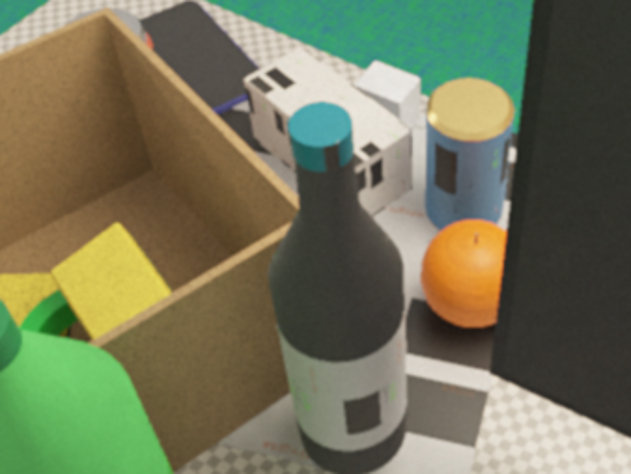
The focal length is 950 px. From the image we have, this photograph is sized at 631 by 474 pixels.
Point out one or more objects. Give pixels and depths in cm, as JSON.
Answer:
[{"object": "block", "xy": [392, 92], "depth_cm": 82.5}, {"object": "can", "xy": [467, 152], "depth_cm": 69.6}]

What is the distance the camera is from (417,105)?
0.854 m

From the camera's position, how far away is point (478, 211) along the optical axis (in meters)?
0.750

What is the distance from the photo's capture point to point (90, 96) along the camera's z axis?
29.98 inches

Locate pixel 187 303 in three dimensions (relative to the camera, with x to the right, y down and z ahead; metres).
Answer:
(-0.071, 0.038, 0.562)

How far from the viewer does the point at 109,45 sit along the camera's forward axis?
0.742 metres

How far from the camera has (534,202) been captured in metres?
0.459

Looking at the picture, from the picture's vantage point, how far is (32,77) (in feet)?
2.365

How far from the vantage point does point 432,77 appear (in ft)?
6.361

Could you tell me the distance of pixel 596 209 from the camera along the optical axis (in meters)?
0.438
